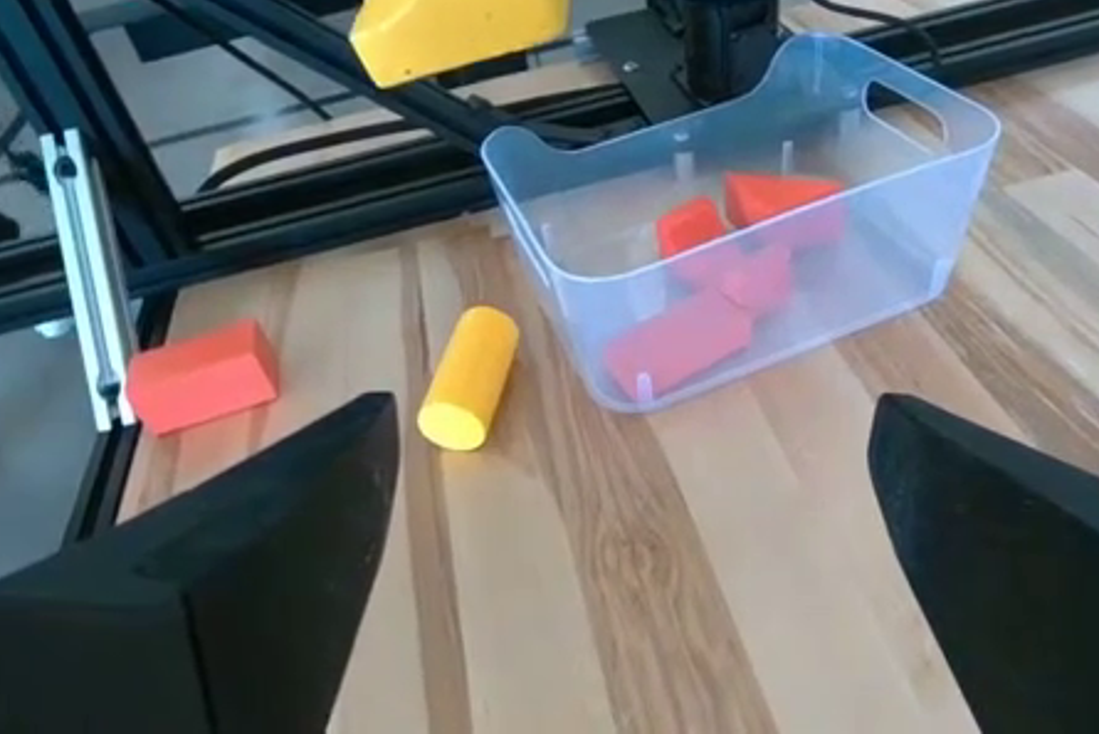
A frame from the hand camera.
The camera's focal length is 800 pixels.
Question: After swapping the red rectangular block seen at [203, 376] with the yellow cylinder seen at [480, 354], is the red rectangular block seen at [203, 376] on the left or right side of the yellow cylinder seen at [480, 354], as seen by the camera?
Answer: right

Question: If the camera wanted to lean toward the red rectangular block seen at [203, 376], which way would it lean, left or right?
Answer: left

